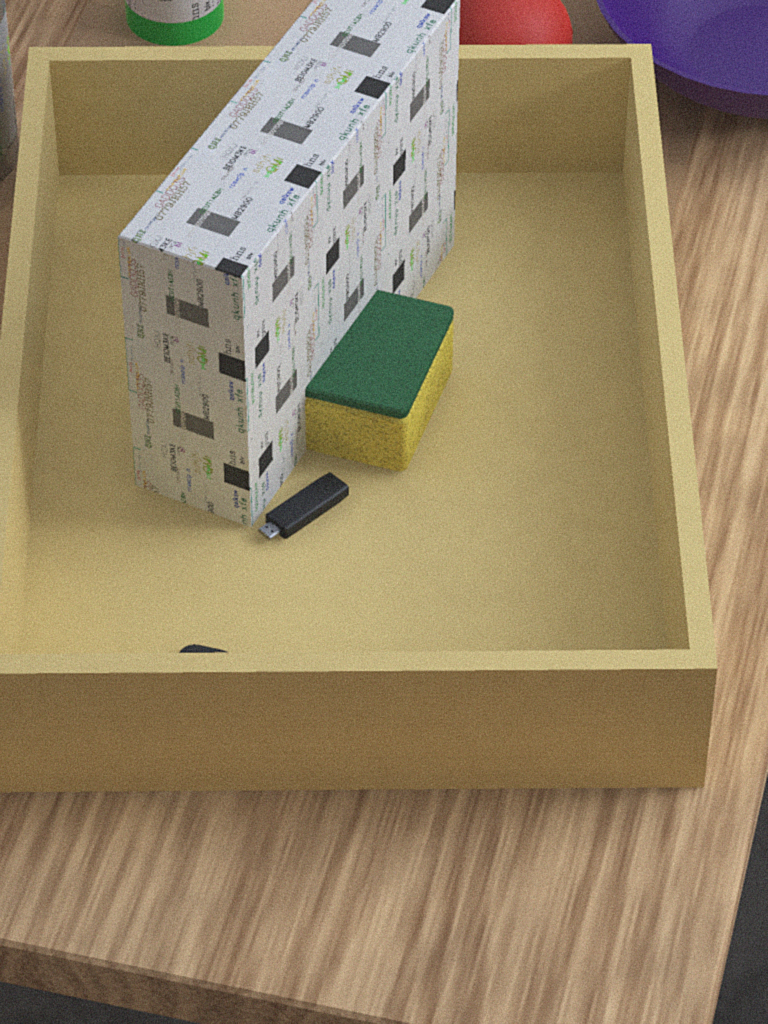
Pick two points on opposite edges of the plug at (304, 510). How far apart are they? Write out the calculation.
Real size ≈ 1.5 cm
Opposite edges: (294, 495), (311, 521)
Apparent size = √((311 − 294)² + (521 − 495)²) = 31 px
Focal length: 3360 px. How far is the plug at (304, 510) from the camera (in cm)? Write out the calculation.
Distance from the camera = focal length × real size ÷ apparent size = 3360 × 1.5 ÷ 31 = 162.6 cm
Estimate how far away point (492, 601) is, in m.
1.468
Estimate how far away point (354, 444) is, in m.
1.517
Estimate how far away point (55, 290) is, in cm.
160.6
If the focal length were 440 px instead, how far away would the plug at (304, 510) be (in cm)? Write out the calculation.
Distance from the camera = focal length × real size ÷ apparent size = 440 × 1.5 ÷ 31 = 21.3 cm
